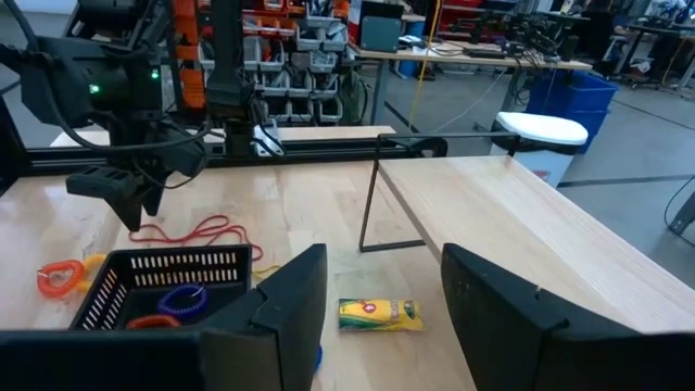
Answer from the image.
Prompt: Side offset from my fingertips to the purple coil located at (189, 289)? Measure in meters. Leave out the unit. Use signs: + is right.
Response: -0.199

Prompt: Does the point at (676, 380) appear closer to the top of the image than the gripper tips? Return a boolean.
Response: false

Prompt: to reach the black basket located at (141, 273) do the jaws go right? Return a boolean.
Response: false

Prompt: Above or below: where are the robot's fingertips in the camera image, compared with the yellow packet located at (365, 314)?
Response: above

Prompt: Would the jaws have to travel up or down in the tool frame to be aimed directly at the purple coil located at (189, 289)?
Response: down

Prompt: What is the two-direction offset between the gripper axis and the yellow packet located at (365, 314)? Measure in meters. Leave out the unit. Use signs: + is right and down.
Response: (0.007, 0.207)

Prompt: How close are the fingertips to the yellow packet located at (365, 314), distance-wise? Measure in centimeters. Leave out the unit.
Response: 30.8

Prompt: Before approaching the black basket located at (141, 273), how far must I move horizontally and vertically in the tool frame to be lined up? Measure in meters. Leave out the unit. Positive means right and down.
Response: (-0.253, 0.171)

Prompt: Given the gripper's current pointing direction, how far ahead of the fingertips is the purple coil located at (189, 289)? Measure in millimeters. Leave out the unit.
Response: 251

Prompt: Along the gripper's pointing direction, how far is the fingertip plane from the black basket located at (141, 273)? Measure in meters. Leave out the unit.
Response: 0.254

